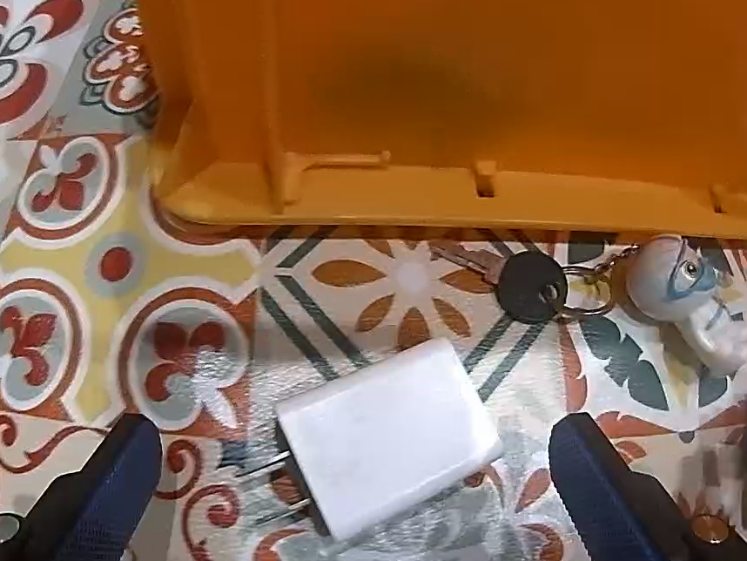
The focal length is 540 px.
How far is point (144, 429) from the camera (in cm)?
10.4
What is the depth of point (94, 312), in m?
0.148
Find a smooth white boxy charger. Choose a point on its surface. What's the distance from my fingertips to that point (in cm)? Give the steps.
Where the fingertips would meet: pixel (353, 414), depth: about 13.1 cm
Smooth white boxy charger: pixel (386, 448), depth: about 11.8 cm
Forward = object depth - fingertip depth = 11.8 - 13.1 = -1.3 cm
Right of the fingertips: about 0.8 cm
Down from the fingertips: about 0.5 cm
Distance = sqrt(forward^2 + right^2 + down^2) = sqrt((-1.3)^2 + 0.8^2 + 0.5^2) = 1.6 cm
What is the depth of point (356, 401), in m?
0.122
